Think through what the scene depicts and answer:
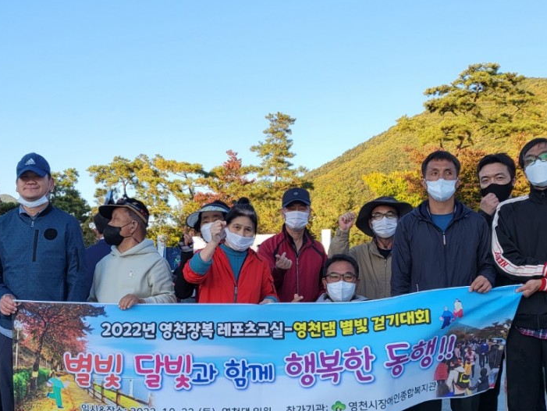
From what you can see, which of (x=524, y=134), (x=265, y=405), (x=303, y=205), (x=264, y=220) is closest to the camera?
(x=265, y=405)

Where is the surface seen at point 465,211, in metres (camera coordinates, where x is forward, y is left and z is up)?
(4.56, -1.19, -0.04)

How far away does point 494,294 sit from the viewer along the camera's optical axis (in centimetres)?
435

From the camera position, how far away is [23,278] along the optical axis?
457 centimetres

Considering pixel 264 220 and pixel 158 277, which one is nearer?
pixel 158 277

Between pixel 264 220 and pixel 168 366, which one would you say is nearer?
pixel 168 366

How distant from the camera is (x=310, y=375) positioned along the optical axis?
4.16 metres

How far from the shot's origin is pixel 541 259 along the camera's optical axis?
435 centimetres

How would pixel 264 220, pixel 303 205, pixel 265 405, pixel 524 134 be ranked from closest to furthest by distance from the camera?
pixel 265 405 < pixel 303 205 < pixel 524 134 < pixel 264 220

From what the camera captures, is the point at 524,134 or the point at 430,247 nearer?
the point at 430,247

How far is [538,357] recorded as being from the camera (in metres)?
4.37

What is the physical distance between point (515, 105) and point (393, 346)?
42274 mm

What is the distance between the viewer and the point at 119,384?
4366mm

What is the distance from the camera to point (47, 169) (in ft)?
15.7

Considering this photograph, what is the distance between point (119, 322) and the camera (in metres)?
4.40

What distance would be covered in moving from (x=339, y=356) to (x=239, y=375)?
1.98ft

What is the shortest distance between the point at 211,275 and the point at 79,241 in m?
0.91

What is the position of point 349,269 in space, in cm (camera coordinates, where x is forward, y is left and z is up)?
(466, -49, -42)

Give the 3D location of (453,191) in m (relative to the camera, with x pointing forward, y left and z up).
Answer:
(4.54, -1.11, 0.08)

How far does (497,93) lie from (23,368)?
42315 mm

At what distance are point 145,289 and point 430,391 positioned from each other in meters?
1.90

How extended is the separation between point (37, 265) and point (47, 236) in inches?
7.9

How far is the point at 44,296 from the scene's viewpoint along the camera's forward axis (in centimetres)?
458
